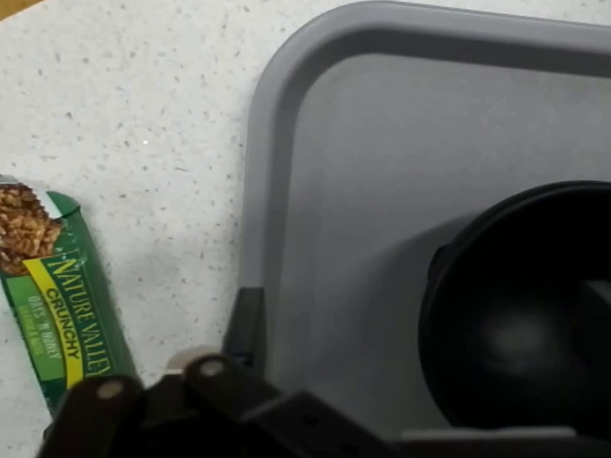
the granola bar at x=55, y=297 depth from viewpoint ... 26.1 centimeters.
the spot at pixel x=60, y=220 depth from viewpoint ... 25.5 centimeters.
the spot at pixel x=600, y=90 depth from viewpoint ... 26.8 centimeters.
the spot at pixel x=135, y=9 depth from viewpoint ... 25.7 centimeters.
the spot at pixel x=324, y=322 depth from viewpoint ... 29.1 centimeters.
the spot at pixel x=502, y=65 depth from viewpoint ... 26.3 centimeters.
